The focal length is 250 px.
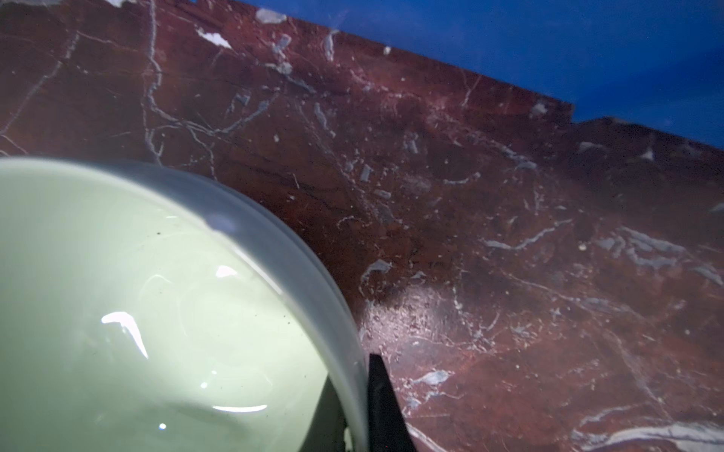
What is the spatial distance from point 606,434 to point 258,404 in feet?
0.582

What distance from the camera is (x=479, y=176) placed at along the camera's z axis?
114 mm

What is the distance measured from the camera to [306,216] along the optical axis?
0.125 meters

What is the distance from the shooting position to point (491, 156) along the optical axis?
11.2 centimetres

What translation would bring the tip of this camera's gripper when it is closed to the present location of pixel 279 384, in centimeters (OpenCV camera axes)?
(-3.5, 2.3, 2.8)

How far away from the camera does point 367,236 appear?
124 millimetres

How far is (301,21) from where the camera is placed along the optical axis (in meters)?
0.109

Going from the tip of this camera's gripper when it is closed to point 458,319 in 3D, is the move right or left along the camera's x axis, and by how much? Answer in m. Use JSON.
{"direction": "right", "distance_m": 0.052}

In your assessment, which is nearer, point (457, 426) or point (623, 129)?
point (623, 129)

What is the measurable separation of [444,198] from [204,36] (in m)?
0.128

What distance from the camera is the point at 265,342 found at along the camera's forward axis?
124mm

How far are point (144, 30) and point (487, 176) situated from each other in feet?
0.549

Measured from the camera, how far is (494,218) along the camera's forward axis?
11.6 cm

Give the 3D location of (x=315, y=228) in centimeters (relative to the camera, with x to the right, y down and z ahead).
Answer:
(-2.0, 0.3, 12.6)

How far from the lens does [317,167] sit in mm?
120

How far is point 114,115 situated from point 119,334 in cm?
9.8

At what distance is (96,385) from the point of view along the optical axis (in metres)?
0.114

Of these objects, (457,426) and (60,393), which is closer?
(60,393)

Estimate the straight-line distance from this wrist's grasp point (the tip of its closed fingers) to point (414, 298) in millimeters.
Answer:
47

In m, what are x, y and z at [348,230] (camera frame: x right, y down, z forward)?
(-0.003, 0.004, 0.124)

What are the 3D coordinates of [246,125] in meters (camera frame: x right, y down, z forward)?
(-0.051, -0.042, 0.120)

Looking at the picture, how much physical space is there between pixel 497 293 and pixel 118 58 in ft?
0.683

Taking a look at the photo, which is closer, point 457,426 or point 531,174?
point 531,174

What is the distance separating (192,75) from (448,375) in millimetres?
187

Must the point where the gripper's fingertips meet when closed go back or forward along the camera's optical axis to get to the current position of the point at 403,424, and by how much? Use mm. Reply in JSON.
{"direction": "back", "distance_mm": 32}
